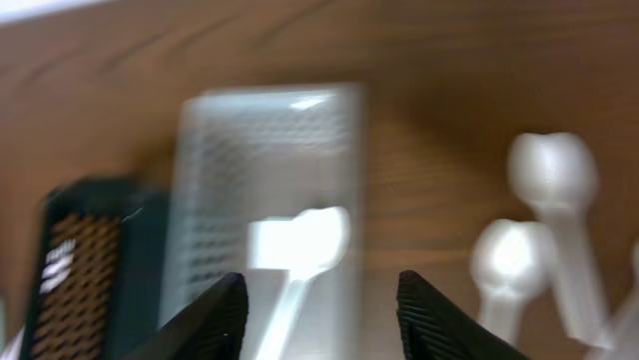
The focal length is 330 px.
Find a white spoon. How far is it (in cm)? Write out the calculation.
Location: (553, 173)
Edge pixels: (550, 134), (564, 326)
Size in the image = √((564 - 550)² + (326 - 134)²) = 193 px
Physical size ≈ 16.0 cm
Depth = focal length × physical size / size in the image = 330 × 16.0 / 193 = 27.4 cm
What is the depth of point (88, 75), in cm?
39.2
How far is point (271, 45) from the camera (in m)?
0.353
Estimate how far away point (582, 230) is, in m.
0.267
